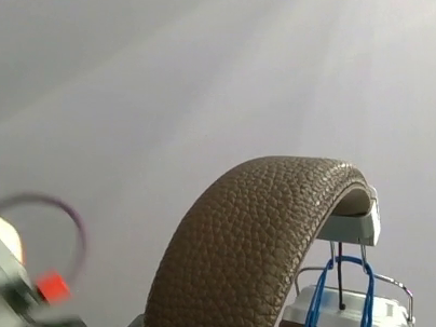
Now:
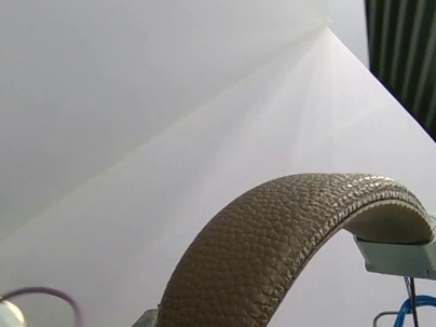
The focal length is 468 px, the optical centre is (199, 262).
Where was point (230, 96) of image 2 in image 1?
out of view
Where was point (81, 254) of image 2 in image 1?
[78, 153]
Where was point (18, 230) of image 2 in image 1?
[8, 119]
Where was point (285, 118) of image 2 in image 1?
[321, 17]
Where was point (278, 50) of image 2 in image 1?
out of view
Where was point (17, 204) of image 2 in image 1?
[8, 90]
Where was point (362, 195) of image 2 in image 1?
moved
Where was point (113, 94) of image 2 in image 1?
out of view
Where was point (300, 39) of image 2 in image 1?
out of view
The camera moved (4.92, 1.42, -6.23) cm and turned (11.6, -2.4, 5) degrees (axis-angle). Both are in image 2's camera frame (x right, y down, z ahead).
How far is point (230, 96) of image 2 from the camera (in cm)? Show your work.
Match in image 1: out of view, so can't triangulate
Depth by eye ~ 104.2 cm
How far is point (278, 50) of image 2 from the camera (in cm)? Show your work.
Match in image 1: out of view, so can't triangulate
Depth by eye ~ 103.3 cm
